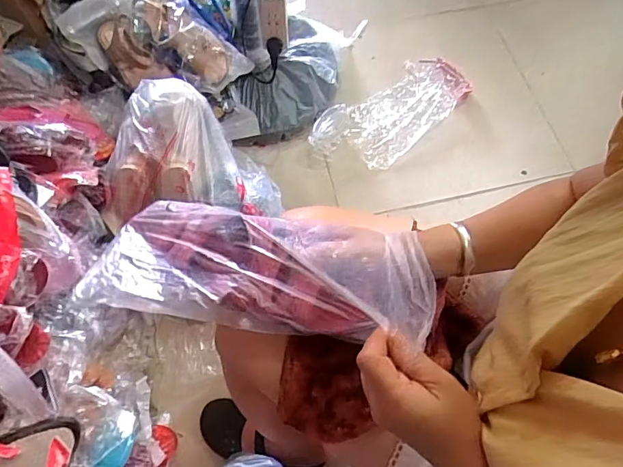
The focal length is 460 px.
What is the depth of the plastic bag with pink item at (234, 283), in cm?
46.1
